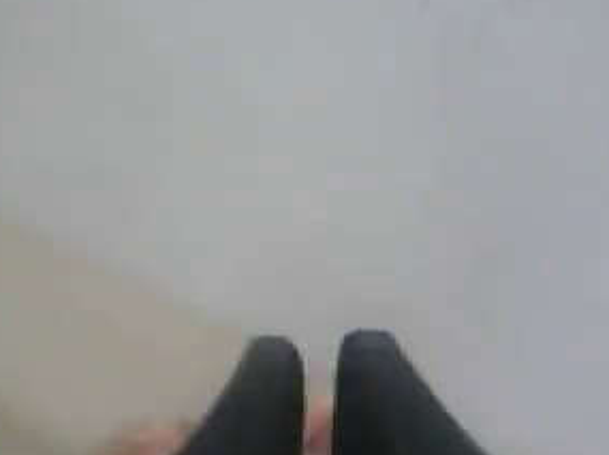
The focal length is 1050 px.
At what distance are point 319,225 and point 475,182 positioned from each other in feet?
0.372

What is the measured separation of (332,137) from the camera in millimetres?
709

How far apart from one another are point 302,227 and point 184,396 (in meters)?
0.148

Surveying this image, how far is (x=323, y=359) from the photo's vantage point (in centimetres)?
80.1

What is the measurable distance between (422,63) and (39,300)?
0.946 feet

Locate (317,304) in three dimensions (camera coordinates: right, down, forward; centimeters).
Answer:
(1.0, 5.7, 77.8)

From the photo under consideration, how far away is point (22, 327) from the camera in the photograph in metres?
0.636

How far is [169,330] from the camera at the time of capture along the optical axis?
72.8 cm

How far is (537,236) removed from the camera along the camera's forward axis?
0.746m

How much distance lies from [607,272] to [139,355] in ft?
1.108

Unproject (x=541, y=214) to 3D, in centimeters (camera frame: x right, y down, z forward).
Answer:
(16.7, -0.9, 73.7)

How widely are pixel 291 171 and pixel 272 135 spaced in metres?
0.031

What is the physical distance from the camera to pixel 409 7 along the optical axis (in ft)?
2.173

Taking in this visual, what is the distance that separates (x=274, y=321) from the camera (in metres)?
0.786

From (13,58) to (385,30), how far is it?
24.1cm

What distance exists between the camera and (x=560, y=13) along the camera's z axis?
0.661m

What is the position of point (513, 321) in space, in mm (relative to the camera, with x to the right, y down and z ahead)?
(156, 70, 783)

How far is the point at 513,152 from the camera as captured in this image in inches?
28.07
